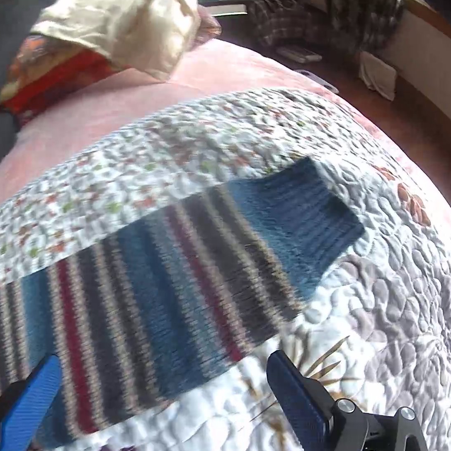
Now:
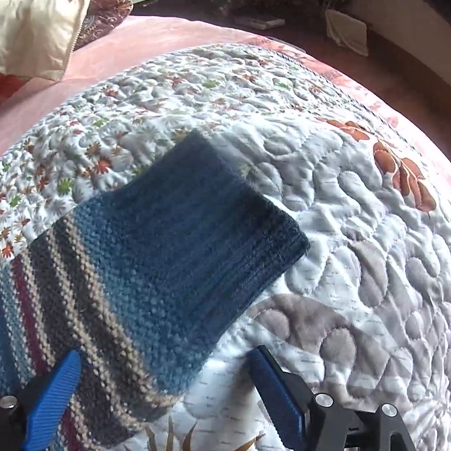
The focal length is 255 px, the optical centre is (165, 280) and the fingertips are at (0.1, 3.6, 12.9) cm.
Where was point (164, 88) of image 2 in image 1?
[270, 117]
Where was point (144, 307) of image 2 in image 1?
[288, 247]
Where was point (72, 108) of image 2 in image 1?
[193, 110]
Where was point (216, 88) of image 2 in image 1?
[305, 128]
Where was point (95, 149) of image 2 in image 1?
[235, 148]
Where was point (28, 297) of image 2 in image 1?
[185, 236]
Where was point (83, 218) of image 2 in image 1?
[235, 191]
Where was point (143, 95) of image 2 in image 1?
[255, 118]
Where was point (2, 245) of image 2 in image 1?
[141, 197]
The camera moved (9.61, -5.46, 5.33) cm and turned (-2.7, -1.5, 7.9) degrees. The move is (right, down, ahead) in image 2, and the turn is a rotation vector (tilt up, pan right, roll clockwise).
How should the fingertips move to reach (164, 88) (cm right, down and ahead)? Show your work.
Same point in image 1: (270, 117)
Lens distortion: too large to triangulate
Depth by eye ≈ 15.3 cm
Right of the camera ≈ 0.0 cm
Down from the camera ≈ -14.6 cm
Offset = (right, down, depth) - fingertips = (0.0, -14.6, 15.3) - (0.1, 3.6, 12.9) = (-0.1, -18.2, 2.4) cm
Between the fingers? no
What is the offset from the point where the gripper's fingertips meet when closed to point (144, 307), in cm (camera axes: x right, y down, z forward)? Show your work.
Same point in image 1: (288, 247)
Lens distortion: too large to triangulate
Depth by eye ≈ 11.2 cm
Right of the camera = (x - centre x) × depth / focal length = (144 - 165) × 11.2 / 255 = -0.9 cm
Down from the camera = (y - centre y) × depth / focal length = (307 - 280) × 11.2 / 255 = 1.2 cm
Offset = (right, down, depth) - fingertips = (-0.9, 1.2, 11.2) - (0.1, 3.6, 12.9) = (-1.0, -2.4, -1.7) cm
Between the fingers? no
